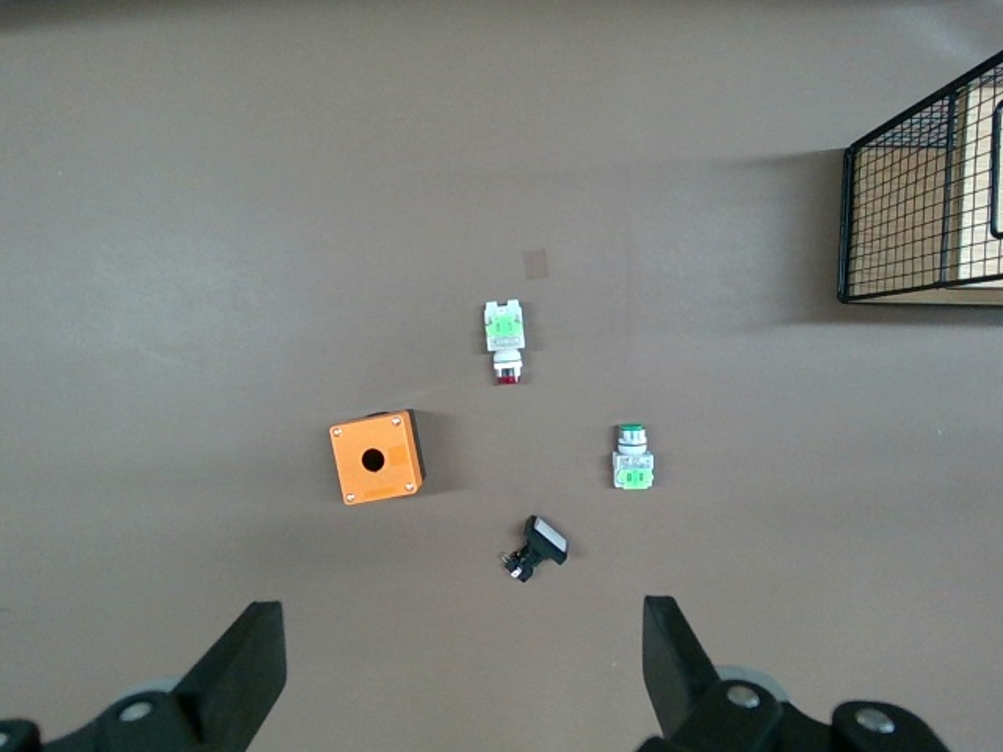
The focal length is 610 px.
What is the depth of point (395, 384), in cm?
63.3
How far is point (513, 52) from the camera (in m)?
0.61
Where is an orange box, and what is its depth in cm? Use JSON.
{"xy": [378, 450], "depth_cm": 58.1}
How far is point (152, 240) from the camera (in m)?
0.63
